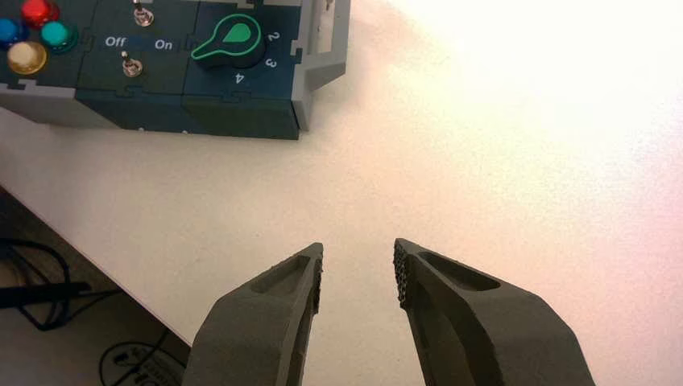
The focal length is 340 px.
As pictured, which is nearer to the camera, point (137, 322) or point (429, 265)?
point (429, 265)

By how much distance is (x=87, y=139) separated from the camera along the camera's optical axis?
1.296ft

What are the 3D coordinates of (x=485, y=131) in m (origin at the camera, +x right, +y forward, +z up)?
(0.170, 0.398, 0.070)

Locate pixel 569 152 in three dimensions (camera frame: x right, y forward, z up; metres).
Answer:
(0.265, 0.393, 0.045)

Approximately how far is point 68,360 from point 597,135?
0.835m

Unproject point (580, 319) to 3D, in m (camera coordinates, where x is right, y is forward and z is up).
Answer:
(0.252, 0.355, -0.135)

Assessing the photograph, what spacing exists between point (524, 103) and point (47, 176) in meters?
0.559

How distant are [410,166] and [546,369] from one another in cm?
32.8

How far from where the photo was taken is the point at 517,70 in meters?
0.415

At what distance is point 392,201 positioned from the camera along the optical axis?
0.381 m

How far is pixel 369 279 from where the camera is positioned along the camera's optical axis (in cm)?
36.3

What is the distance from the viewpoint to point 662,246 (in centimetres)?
37.1

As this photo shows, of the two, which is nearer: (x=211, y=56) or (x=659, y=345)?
(x=211, y=56)

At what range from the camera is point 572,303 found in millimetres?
358

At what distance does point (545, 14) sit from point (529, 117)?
146 millimetres

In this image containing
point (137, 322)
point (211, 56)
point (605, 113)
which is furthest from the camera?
point (137, 322)

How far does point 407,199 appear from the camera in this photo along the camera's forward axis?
382 mm

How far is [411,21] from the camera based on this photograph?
0.429 m

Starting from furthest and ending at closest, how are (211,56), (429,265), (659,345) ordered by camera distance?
1. (659,345)
2. (211,56)
3. (429,265)

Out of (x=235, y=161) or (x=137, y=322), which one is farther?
(x=137, y=322)

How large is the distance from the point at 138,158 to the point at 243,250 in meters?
0.164

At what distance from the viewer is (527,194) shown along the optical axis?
383 mm

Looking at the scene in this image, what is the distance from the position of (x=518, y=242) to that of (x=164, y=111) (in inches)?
15.26
